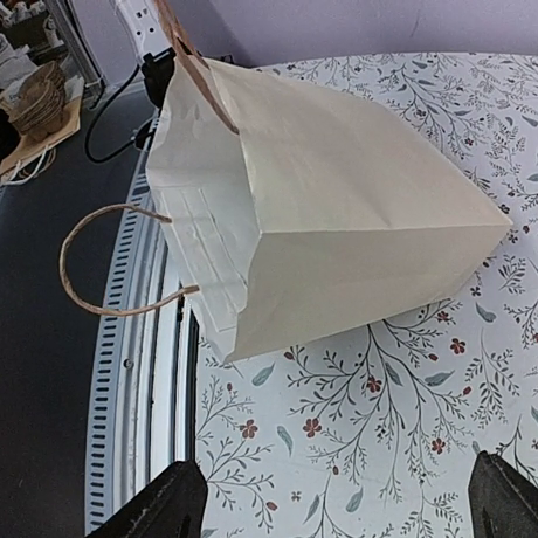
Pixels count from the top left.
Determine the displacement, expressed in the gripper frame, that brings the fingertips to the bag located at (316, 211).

left by 0.3 in, up by 1.2 in, forward by 5.5 in

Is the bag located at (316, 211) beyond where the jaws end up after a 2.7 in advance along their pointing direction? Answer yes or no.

yes

